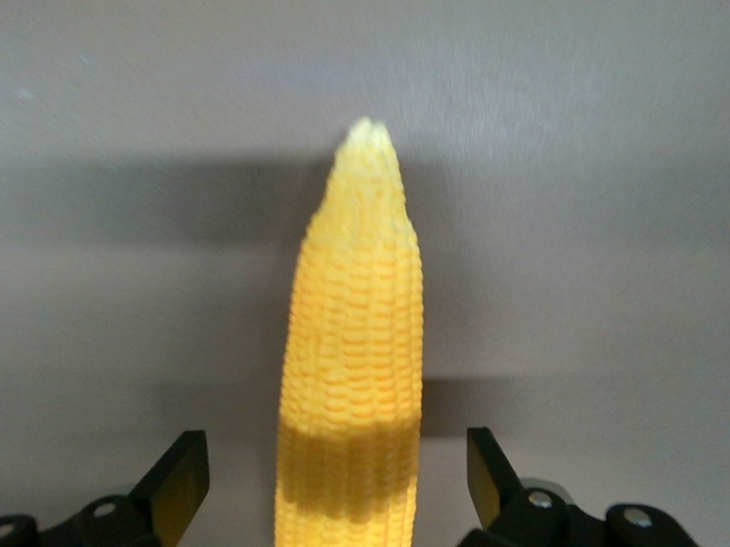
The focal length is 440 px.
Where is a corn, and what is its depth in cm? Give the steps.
Pixel: (350, 381)
Opposite edges: (289, 331), (421, 338)
Size in pixels = sqrt((421 - 289)^2 + (338 - 331)^2) = 132 px
Physical size ≈ 4.2 cm
Depth = focal length * physical size / size in pixels = 440 * 4.2 / 132 = 14.0 cm
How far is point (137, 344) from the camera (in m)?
0.159
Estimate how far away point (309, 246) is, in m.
0.135
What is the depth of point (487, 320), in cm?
15.5
